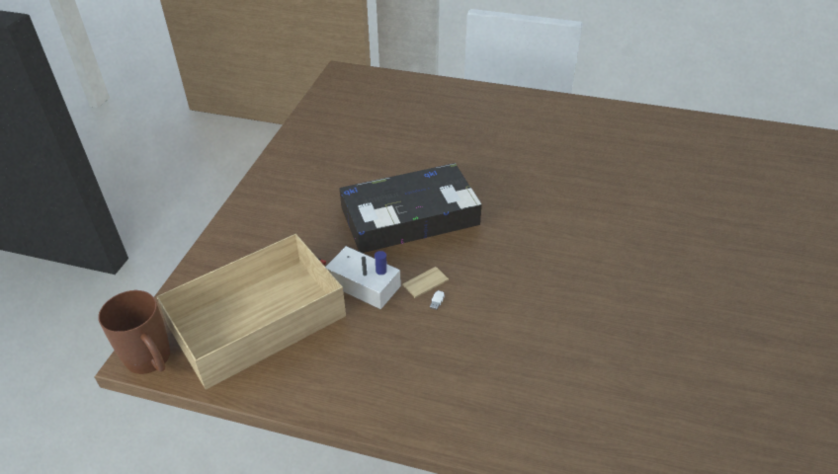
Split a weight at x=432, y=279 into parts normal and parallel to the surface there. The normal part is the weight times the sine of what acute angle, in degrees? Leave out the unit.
89
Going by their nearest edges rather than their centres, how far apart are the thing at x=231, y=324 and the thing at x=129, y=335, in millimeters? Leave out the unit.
8
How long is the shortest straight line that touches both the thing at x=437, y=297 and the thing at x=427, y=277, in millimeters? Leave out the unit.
13
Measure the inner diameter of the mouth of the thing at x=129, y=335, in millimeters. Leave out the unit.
72
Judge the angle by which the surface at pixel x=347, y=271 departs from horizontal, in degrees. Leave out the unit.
1
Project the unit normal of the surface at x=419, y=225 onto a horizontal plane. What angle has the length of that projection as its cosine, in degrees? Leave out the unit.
0
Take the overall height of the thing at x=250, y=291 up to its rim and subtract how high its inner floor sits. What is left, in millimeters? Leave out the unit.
63
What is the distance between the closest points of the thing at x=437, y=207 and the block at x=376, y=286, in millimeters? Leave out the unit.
26
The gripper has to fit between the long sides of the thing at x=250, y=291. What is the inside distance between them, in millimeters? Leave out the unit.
139
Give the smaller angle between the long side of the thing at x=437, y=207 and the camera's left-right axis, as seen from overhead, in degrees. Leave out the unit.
19
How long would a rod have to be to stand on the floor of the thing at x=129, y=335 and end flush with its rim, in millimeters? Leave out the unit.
96
